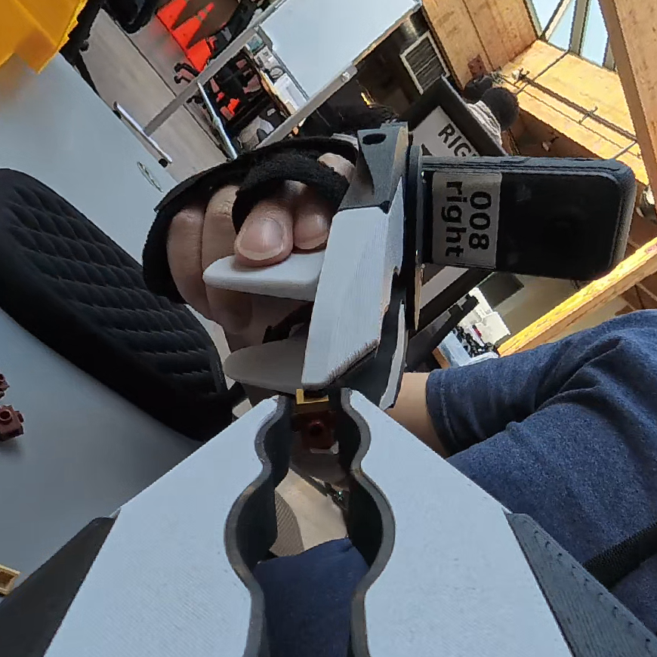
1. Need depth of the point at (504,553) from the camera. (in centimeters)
8.4
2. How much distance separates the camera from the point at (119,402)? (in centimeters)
31.8
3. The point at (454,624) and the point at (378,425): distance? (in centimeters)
4.9
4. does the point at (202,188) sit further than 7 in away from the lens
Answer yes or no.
Yes
